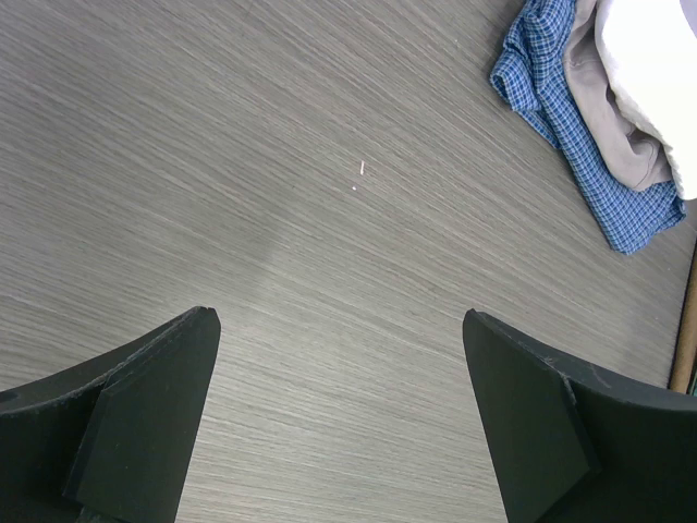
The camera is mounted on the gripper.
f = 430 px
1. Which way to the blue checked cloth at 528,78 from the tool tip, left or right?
Right
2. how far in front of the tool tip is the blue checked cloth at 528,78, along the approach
28.1cm
